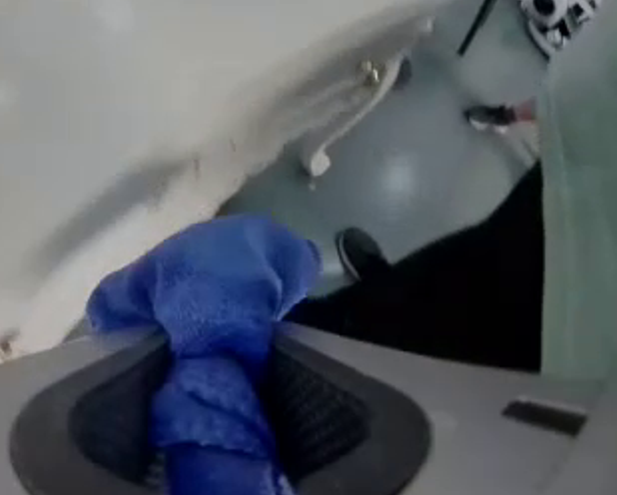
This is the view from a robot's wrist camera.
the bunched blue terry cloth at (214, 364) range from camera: 9.2cm
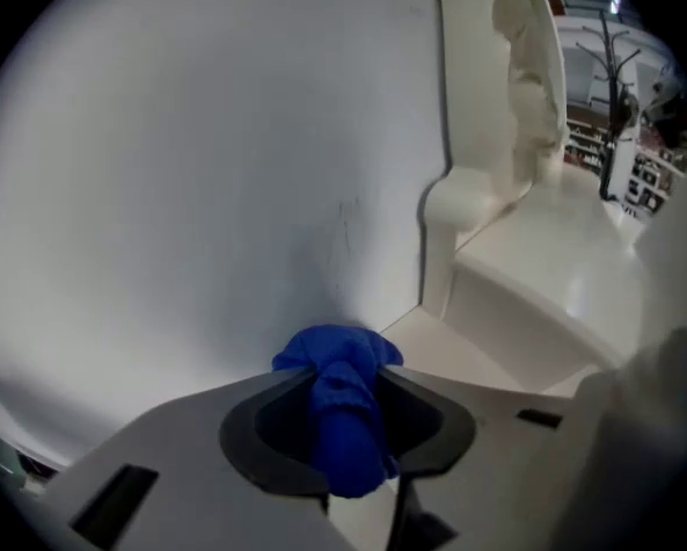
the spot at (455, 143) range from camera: 9.7cm
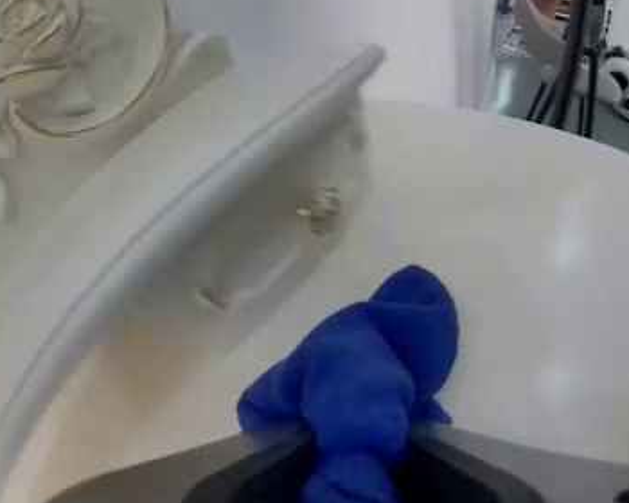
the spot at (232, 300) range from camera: 12.9cm
